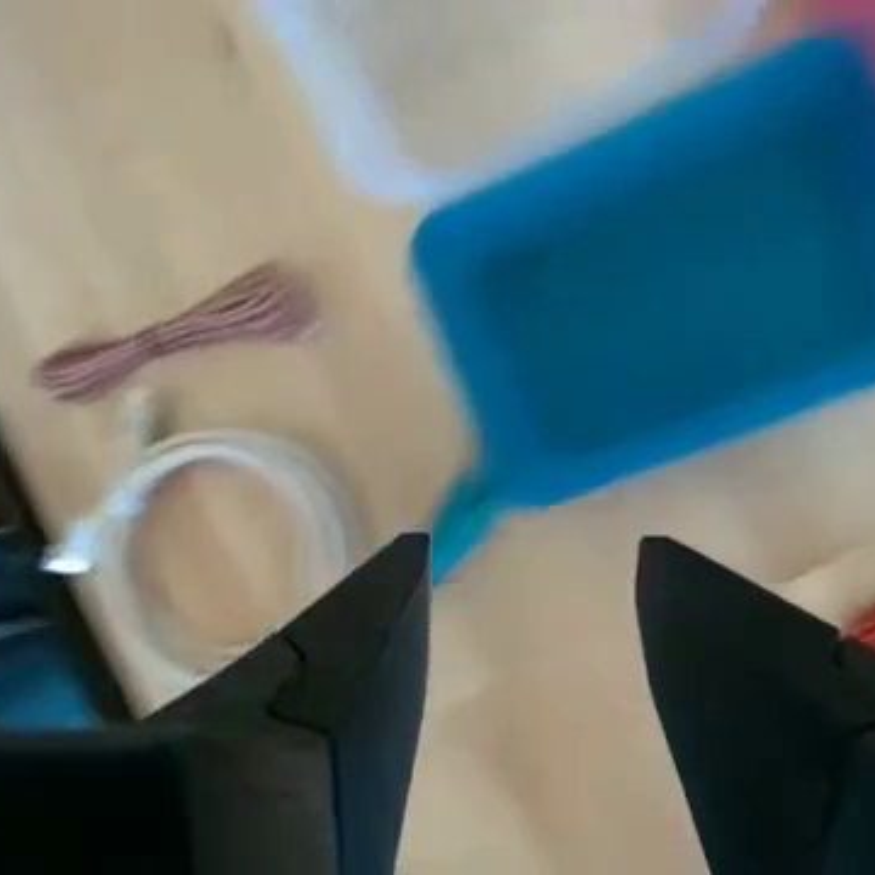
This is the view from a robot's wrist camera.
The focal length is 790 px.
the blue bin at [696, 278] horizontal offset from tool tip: 92 mm to the right
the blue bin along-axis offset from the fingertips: 263 mm
